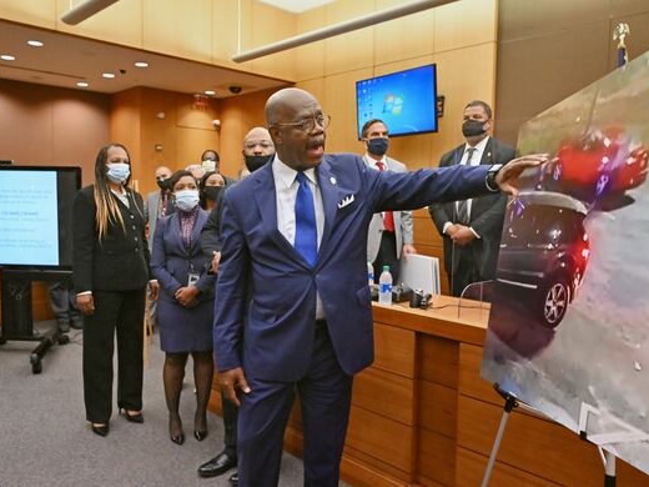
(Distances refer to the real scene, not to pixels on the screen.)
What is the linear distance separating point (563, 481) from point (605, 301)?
937 mm

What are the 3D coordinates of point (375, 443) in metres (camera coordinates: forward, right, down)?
(2.41, 0.22, 0.88)

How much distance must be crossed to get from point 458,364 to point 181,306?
1435 millimetres

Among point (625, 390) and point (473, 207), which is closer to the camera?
point (625, 390)

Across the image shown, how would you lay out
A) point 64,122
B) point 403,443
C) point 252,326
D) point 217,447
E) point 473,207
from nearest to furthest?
point 252,326, point 403,443, point 217,447, point 473,207, point 64,122

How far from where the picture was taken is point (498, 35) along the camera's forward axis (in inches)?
204

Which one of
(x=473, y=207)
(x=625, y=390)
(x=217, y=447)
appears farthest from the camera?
(x=473, y=207)

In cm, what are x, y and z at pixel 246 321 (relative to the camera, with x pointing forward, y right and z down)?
(176, -25, 25)

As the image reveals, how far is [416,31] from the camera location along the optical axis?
18.9ft

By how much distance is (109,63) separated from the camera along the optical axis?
21.2ft

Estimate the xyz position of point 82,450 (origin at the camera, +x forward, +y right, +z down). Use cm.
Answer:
(283, -125, 107)

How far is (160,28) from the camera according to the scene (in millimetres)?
5843

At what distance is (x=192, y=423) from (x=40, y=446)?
79 cm

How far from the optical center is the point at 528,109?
5026 millimetres

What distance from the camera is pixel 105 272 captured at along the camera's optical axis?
2.95m

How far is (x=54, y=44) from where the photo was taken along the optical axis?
5.67 meters

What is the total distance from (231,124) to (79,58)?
2657 millimetres

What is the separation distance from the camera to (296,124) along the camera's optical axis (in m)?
1.61

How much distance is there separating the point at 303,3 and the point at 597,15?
3.47 meters

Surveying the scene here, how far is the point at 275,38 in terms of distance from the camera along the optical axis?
6.83m

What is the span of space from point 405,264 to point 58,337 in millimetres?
3493

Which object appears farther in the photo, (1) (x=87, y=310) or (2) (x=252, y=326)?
(1) (x=87, y=310)

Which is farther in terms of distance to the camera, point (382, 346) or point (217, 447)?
point (217, 447)
